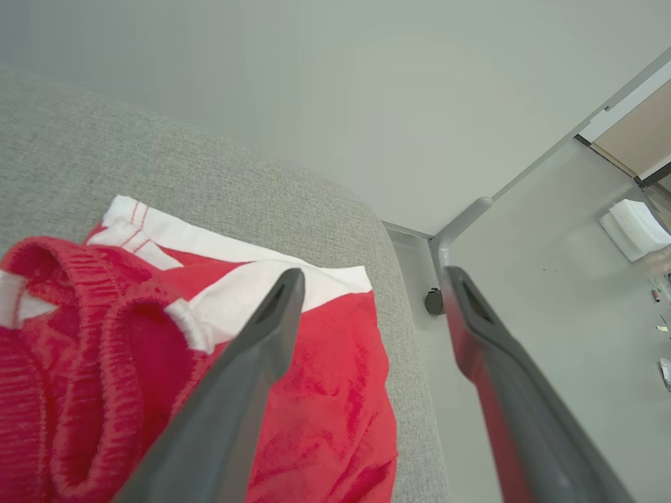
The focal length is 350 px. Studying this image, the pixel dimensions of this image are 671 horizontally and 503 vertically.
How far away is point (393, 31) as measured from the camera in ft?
1.552

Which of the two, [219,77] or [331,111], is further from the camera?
[331,111]

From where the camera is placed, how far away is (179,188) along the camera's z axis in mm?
221

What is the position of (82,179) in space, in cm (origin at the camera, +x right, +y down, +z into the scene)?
(-13.6, -3.9, 19.0)

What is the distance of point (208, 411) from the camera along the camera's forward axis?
0.065m

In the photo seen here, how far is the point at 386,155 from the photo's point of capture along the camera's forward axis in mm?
651

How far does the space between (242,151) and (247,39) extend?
0.906 ft

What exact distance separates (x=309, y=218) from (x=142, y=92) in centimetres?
40.0

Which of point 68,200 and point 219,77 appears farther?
point 219,77

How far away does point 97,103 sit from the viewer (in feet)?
0.754

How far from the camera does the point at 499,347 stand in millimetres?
74

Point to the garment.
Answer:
[87,364]

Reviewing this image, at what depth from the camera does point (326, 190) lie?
31.1 centimetres

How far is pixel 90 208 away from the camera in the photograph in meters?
0.184

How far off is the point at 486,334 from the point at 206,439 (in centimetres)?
6.1

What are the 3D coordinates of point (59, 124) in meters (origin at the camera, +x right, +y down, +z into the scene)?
(-0.160, -0.074, 0.204)

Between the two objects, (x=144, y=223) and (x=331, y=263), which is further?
(x=331, y=263)

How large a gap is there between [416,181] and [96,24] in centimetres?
55.5
